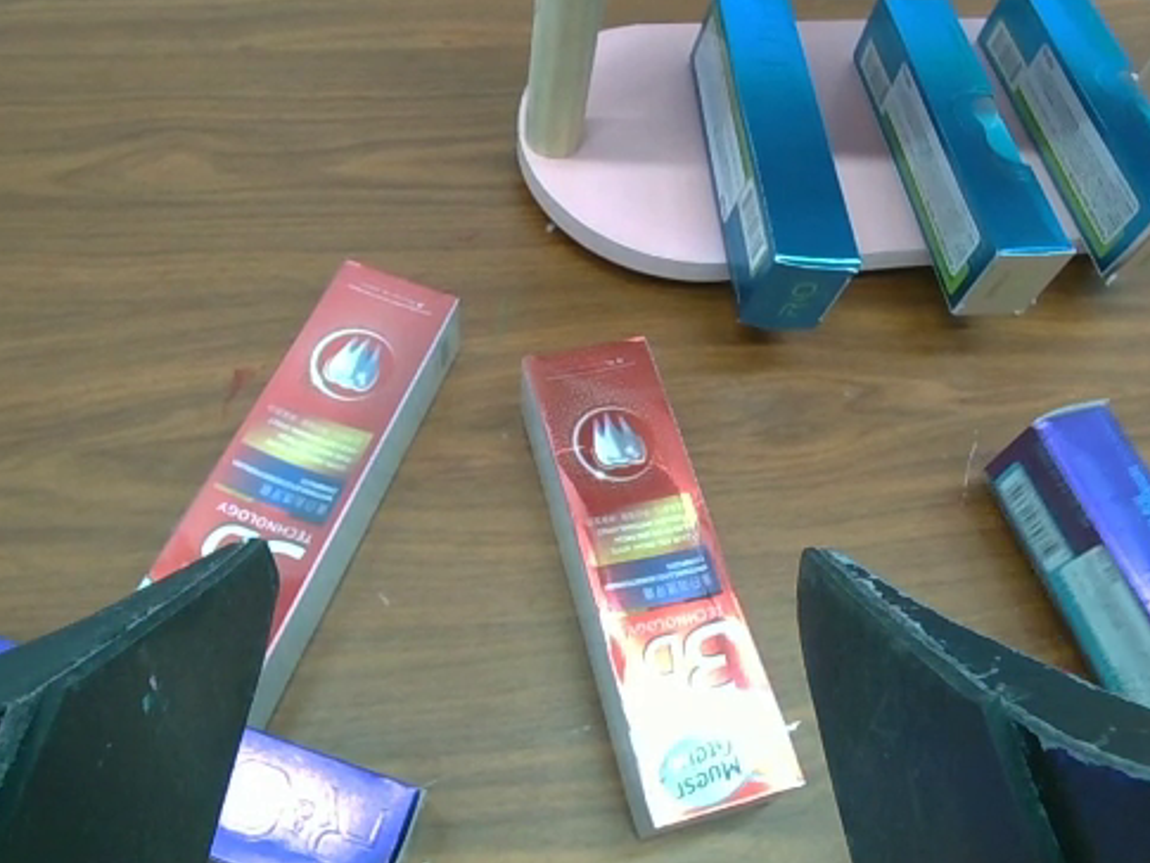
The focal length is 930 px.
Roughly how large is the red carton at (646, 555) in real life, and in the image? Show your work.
Physical size ≈ 19.1 cm
Endpoints: (585, 350), (722, 811)
Size in pixels = √((722 − 585)² + (811 − 350)²) = 481 px
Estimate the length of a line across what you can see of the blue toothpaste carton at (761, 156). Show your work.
Physical size ≈ 5.9 cm
Endpoints: (713, 167), (829, 143)
Size in pixels = √((829 − 713)² + (167 − 143)²) = 118 px
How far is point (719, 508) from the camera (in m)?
0.42
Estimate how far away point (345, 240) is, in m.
0.47
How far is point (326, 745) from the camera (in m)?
0.35
